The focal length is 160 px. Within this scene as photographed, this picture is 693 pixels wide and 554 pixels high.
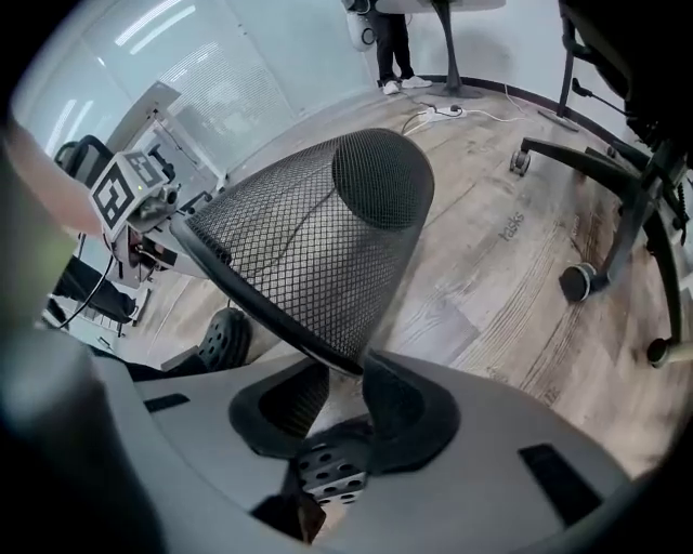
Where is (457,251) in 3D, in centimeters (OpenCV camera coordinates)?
(19.8, -3.9, 26.7)

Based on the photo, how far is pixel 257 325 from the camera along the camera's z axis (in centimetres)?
33.1

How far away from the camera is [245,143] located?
1.13 meters

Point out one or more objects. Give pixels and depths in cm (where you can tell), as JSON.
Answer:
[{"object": "dark shoe", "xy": [222, 335], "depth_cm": 26.9}, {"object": "person", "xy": [395, 42]}]

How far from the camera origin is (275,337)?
30.6cm

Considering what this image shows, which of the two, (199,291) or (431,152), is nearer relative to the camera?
(431,152)

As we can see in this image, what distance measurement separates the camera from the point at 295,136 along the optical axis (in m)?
0.96

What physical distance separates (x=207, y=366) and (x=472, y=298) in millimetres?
493

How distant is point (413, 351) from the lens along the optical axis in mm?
224

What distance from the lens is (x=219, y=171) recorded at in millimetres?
935

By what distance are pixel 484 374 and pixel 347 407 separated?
212 millimetres

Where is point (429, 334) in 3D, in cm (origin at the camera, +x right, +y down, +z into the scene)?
(12.2, 9.5, 22.7)

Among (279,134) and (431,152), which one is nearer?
(431,152)

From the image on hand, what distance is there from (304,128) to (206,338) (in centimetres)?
148.1

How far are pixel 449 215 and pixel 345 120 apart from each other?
992mm

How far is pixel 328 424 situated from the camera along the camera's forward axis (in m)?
0.21

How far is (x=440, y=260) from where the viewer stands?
0.27 m

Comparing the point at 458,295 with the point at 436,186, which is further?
the point at 436,186
